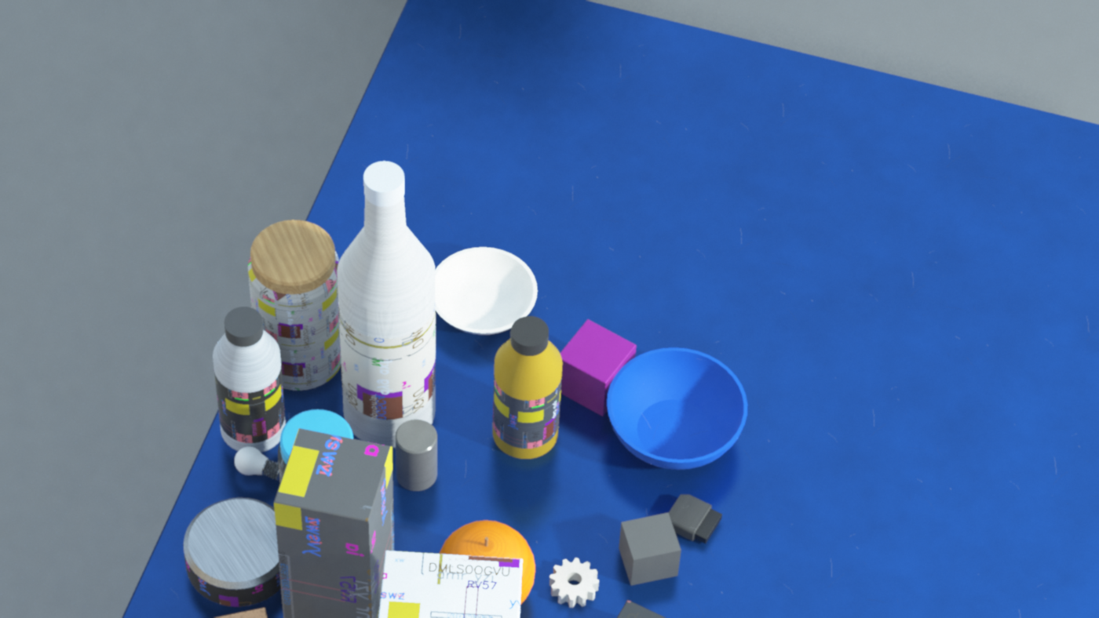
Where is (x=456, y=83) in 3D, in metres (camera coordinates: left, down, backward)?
(0.085, -0.205, -2.512)

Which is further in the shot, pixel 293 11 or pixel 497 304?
pixel 293 11

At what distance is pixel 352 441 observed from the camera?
6.652 feet

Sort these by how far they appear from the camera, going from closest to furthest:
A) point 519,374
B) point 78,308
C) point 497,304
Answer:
point 519,374, point 497,304, point 78,308

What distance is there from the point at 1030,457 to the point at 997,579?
125 millimetres

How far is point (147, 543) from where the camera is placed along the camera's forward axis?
2910mm

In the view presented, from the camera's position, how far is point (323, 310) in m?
2.221

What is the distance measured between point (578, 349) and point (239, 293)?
3.014 ft

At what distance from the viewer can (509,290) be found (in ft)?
7.757

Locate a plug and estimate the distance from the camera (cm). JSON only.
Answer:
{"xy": [694, 518], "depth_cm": 222.0}

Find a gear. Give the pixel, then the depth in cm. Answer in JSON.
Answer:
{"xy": [574, 590], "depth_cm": 217.7}

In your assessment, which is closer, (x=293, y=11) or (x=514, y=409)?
(x=514, y=409)

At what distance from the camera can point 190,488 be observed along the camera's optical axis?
2238 mm

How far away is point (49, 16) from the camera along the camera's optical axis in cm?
336.0

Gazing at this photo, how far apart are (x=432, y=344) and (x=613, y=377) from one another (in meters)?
0.164

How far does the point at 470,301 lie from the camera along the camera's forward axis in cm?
235.7

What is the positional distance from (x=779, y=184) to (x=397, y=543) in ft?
1.649

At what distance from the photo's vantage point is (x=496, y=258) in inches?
93.22

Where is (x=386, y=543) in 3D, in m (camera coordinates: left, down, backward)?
(0.123, 0.178, -2.094)
